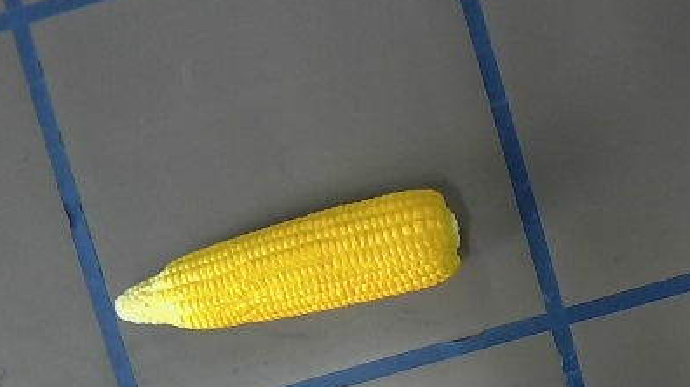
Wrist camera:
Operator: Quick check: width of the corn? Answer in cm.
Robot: 4.7
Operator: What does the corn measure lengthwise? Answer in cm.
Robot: 18.6
